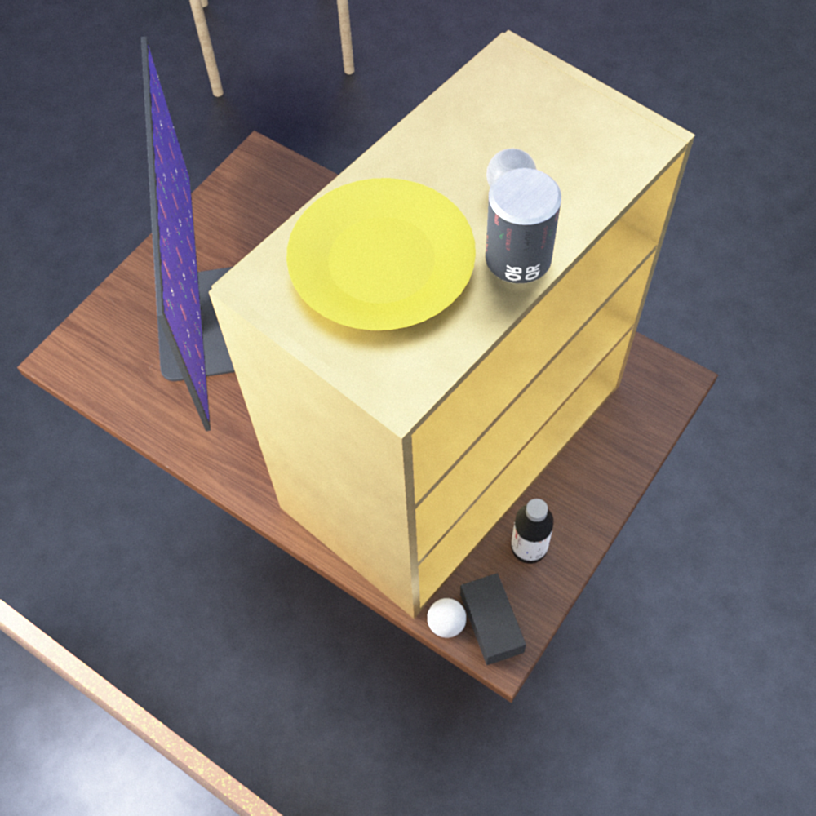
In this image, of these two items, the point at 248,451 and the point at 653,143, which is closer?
the point at 653,143

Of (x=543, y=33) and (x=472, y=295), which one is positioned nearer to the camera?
(x=472, y=295)

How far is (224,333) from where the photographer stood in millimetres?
1215

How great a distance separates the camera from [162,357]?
1.798 meters

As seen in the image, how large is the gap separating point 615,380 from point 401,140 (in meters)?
0.653

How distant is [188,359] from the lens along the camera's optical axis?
4.992 ft

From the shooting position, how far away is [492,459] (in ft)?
4.817

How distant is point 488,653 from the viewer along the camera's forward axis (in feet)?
4.925

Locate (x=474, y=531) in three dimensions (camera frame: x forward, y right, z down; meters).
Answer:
(1.623, 0.103, 0.192)

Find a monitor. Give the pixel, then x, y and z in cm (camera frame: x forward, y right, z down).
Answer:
(179, 259), at (158.4, -34.7, -22.6)

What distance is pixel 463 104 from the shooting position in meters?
1.274

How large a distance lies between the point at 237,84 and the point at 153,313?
53.57 inches

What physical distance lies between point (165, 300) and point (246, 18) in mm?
2012

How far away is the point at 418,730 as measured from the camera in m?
2.100

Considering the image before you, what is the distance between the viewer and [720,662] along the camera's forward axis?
215.1cm

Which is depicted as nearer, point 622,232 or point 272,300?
point 272,300

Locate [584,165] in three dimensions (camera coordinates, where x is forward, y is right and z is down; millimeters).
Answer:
(1222, 207, -284)

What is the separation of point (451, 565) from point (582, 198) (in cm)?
63.9

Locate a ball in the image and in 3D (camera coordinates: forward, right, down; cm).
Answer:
[446, 618], at (151.6, 5.6, 30.5)
